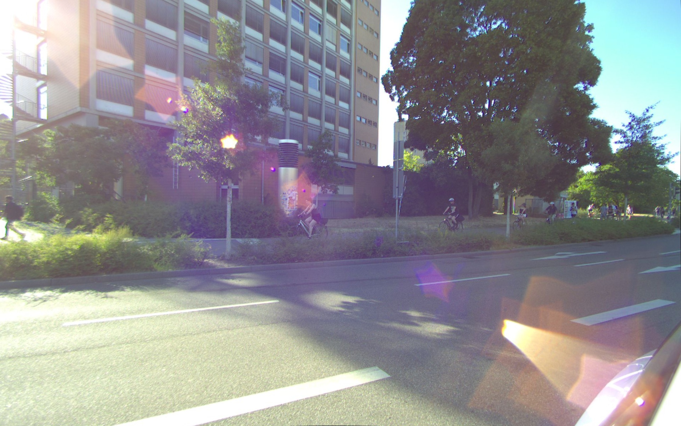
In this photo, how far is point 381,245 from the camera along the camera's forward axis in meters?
11.2

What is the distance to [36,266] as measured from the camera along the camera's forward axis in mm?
7615

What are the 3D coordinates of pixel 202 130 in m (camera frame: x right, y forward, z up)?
(-3.34, 8.80, 1.88)

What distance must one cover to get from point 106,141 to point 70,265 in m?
18.7

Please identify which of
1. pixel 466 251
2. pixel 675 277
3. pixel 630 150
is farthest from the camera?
pixel 630 150

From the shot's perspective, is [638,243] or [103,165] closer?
[638,243]

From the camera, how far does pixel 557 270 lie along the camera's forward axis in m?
8.93

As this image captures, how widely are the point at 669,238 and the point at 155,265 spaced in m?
23.8

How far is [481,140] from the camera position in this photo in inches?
891

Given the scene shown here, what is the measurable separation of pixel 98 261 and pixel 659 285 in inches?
470

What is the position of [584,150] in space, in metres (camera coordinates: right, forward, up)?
(18.78, 26.62, 4.22)

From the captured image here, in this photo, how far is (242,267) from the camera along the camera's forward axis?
344 inches

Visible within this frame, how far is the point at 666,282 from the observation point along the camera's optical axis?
24.5 ft

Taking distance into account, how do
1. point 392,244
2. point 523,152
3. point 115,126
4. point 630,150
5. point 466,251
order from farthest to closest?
point 115,126 > point 630,150 > point 523,152 > point 466,251 > point 392,244

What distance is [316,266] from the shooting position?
931cm

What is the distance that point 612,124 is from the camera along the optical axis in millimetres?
24353

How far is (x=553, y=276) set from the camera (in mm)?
8110

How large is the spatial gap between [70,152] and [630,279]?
27669 mm

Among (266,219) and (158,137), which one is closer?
(266,219)

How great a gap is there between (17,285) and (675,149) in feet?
96.5

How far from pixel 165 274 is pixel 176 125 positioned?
3454mm

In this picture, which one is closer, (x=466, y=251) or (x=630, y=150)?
(x=466, y=251)

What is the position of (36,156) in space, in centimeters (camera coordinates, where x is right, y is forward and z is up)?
(-2010, 2359, 339)
